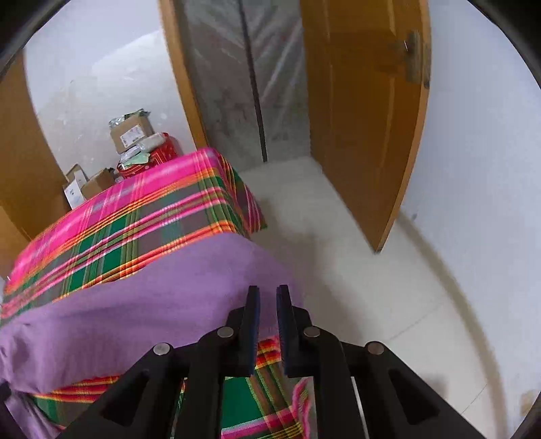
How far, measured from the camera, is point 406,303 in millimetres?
773

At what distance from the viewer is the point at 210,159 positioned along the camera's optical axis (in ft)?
1.17

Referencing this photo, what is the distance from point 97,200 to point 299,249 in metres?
0.92

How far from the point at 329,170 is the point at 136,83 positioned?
1.34 metres

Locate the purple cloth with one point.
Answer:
(135, 303)

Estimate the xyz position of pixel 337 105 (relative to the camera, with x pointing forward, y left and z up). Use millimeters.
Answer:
(930, -382, 722)

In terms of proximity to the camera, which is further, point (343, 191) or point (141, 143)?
point (343, 191)

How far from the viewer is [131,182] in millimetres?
356

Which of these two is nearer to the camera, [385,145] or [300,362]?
[300,362]

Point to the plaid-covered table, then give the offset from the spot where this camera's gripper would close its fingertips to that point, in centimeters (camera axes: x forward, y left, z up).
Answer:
(118, 229), offset (13.3, 23.4, 4.8)

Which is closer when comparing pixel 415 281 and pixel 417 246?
pixel 415 281

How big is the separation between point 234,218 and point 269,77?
4.530 feet

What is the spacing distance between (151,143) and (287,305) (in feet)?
3.30

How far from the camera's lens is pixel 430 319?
2.261 feet

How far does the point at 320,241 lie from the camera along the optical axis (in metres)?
1.08

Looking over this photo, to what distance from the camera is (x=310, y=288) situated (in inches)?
36.08

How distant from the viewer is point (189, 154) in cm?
38.8

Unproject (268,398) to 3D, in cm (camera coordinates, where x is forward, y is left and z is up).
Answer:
(11.6, 0.0, -11.6)

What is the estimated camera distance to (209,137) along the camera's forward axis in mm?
1333
